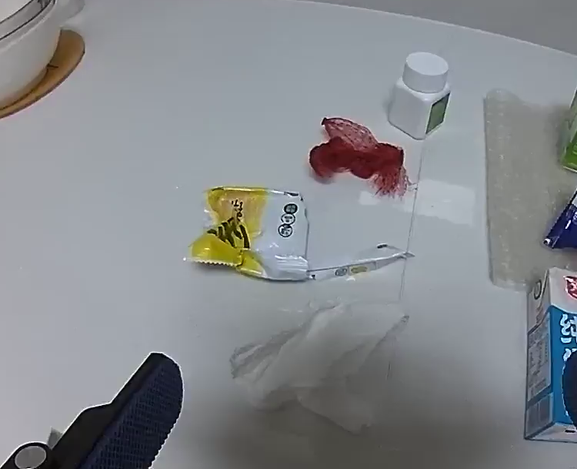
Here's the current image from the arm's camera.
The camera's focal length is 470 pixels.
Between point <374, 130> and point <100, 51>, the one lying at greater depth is point <100, 51>.
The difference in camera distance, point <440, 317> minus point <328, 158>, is -6 cm.
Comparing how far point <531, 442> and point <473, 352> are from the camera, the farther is point <473, 352>.
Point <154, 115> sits 44 cm from the camera.
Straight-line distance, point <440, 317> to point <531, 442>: 10 cm.
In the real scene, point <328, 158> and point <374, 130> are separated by 8 cm, point to point.
